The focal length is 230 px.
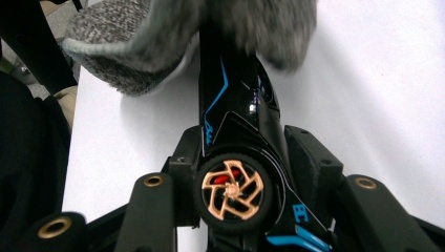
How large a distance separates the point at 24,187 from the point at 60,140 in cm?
6.8

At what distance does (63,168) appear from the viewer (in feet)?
0.733

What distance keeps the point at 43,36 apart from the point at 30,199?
0.317m

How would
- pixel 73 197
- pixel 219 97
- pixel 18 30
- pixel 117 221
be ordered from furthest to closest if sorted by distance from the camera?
pixel 18 30, pixel 73 197, pixel 219 97, pixel 117 221

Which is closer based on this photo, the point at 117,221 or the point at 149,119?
the point at 117,221

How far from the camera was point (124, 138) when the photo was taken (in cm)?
15.0

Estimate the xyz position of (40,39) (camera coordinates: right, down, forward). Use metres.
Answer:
(-0.303, -0.144, 0.377)

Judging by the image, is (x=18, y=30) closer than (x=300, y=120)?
No

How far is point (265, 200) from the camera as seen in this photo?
0.202ft

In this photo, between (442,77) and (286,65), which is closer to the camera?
(286,65)

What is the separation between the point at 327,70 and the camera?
0.168 meters

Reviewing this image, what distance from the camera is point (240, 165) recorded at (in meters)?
0.067

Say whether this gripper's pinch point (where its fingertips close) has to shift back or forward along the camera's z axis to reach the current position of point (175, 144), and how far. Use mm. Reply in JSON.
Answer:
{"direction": "forward", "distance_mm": 33}

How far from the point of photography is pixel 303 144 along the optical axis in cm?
8.2

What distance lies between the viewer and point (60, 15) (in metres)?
1.407

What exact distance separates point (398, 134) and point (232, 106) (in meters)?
0.120

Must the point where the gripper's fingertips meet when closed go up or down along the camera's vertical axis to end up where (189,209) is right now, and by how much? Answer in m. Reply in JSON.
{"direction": "down", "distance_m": 0.020}

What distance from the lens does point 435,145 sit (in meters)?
0.134

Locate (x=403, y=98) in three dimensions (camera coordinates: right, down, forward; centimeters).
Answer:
(12.2, -1.9, 15.2)

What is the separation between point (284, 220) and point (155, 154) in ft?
0.324

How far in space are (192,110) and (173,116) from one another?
13 millimetres

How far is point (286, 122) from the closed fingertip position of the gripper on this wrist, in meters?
0.049

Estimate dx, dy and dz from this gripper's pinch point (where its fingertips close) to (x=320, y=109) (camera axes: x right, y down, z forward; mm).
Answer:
(57, -17, 39)

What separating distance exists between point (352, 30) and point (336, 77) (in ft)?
0.182

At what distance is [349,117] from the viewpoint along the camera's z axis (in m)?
0.147

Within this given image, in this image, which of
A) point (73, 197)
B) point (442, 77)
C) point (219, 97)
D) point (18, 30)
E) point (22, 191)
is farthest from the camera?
point (18, 30)

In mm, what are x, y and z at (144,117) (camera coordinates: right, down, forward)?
(-54, -6, 158)
